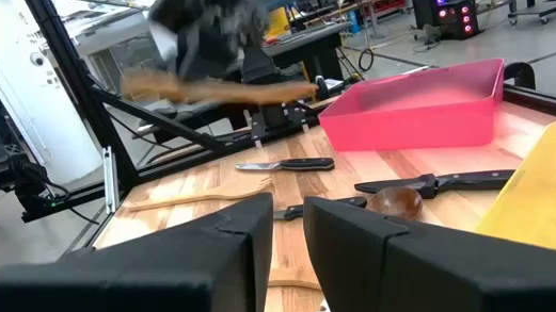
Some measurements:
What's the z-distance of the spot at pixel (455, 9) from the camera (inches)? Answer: 181.1in
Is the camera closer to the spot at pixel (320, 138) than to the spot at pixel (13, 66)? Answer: yes
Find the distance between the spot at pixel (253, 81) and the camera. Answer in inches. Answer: 27.5in
